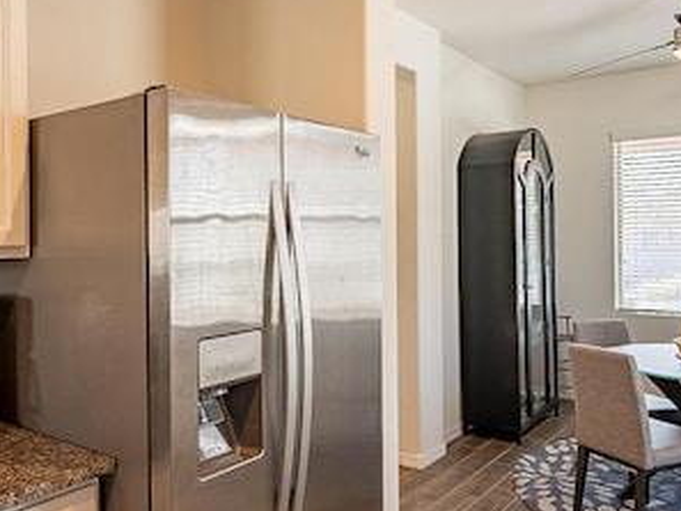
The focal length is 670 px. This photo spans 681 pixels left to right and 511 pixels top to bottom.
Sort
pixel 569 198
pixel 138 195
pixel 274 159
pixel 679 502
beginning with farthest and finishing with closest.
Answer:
1. pixel 569 198
2. pixel 679 502
3. pixel 274 159
4. pixel 138 195

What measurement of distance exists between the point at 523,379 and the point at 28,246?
12.8ft

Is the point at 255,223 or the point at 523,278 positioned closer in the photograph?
the point at 255,223

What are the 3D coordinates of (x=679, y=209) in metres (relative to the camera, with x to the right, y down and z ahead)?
(2.79, -0.39, 5.78)

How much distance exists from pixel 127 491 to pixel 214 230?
26.9 inches

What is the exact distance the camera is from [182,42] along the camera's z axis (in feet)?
8.89

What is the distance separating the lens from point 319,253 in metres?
2.02

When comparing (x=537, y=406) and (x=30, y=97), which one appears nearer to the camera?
(x=30, y=97)

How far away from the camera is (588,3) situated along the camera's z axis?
4135 millimetres

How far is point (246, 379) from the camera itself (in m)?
1.76

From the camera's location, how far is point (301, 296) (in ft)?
6.27

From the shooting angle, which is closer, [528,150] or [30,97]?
[30,97]

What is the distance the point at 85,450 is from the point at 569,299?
5313 millimetres

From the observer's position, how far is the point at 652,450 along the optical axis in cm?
323

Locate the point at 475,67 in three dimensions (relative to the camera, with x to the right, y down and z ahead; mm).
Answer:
(1072, -1530, 5462)

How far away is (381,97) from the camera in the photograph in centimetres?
249

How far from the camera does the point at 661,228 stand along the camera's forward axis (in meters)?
5.86

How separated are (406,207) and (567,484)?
193cm

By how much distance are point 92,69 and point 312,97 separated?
2.67ft

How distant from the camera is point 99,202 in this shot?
166 cm

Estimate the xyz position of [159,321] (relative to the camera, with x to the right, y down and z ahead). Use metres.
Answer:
(-0.43, 0.15, 1.54)

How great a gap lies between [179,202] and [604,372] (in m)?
2.44

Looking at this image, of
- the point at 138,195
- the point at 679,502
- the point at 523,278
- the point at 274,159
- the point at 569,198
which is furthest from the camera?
the point at 569,198
